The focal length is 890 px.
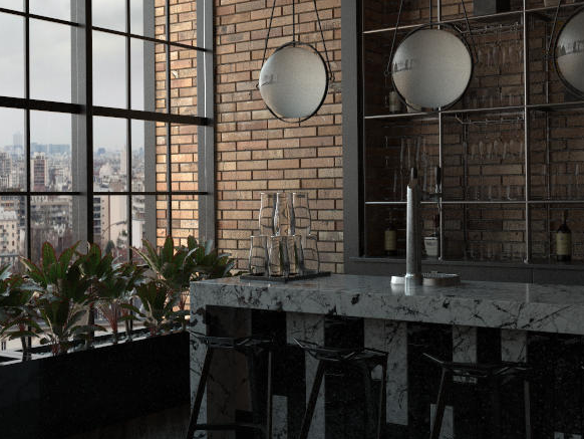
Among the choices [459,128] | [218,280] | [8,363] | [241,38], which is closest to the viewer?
[218,280]

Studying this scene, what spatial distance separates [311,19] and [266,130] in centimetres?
85

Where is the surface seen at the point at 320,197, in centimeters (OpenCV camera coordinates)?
(20, -15, 611)

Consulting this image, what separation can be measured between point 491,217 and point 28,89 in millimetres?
3023

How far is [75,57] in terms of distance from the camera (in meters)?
5.65

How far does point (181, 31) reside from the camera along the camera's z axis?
254 inches

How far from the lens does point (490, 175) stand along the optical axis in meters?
5.83

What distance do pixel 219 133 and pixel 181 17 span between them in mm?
886

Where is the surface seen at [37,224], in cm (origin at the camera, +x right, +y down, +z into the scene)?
(-155, 3, 543)

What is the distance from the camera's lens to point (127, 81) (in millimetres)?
6008

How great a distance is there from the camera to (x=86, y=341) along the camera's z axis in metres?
5.27

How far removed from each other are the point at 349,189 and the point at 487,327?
98.5 inches

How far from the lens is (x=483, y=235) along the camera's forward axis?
585cm

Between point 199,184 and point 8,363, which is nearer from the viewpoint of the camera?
point 8,363

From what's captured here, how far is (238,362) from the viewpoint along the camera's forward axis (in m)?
4.33

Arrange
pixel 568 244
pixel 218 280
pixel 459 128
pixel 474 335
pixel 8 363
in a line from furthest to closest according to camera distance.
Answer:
pixel 459 128 → pixel 568 244 → pixel 8 363 → pixel 218 280 → pixel 474 335

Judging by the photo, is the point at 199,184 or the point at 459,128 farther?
the point at 199,184

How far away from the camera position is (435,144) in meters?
6.03

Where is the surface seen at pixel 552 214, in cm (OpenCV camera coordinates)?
(163, -3, 557)

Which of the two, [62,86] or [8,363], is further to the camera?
[62,86]

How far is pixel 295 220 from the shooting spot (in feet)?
14.2

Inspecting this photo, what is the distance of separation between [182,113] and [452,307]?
3.52 m

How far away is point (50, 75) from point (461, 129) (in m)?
2.66
